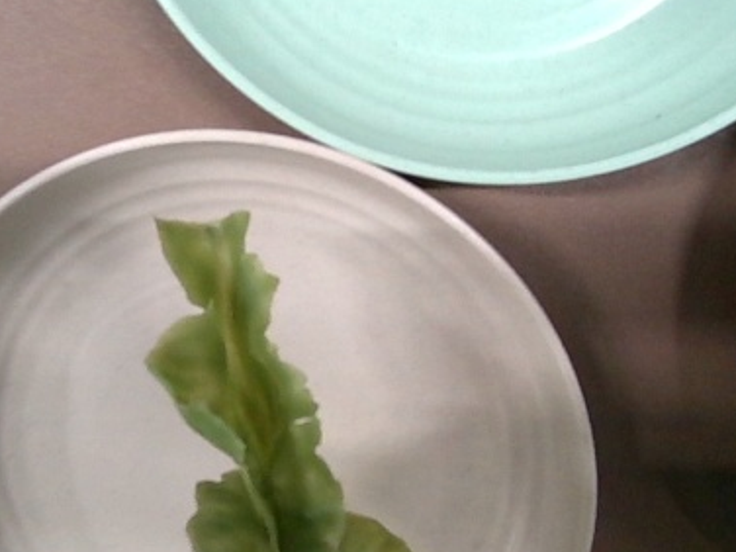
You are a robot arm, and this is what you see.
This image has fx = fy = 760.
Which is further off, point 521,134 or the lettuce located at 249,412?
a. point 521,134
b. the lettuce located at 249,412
a
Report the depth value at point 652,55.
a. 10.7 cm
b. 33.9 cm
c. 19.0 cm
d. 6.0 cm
c
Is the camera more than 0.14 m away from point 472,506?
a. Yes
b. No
a
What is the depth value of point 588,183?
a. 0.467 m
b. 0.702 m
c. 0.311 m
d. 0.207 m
d
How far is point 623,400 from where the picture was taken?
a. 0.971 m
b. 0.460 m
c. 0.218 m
c
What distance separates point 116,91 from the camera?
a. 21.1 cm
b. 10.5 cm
a
